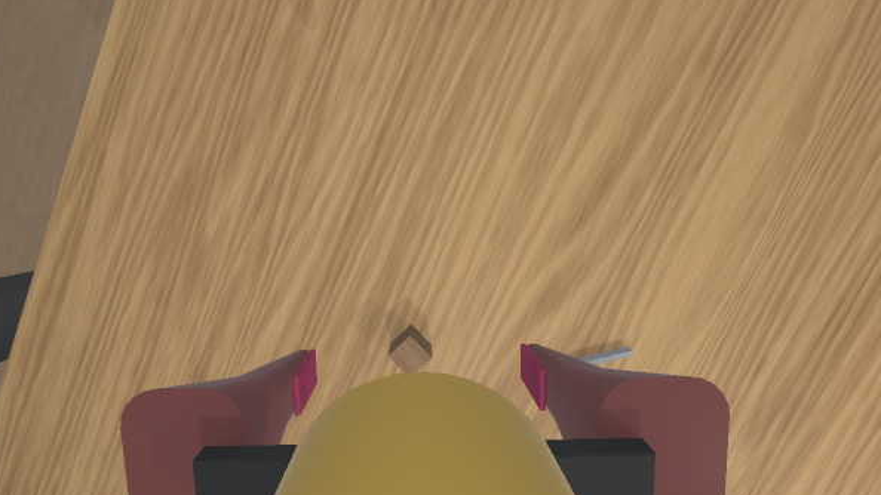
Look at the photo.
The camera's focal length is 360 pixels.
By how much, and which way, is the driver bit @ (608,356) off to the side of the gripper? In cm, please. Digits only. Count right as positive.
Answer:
17.2
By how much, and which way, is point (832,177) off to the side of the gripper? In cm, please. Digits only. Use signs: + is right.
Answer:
35.2
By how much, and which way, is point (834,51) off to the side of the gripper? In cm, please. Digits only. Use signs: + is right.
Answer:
34.2
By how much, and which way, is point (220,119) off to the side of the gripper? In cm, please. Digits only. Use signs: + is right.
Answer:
-17.4
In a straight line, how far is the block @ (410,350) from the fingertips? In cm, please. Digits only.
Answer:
16.7
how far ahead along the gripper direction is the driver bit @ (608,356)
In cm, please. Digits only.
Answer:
16.8
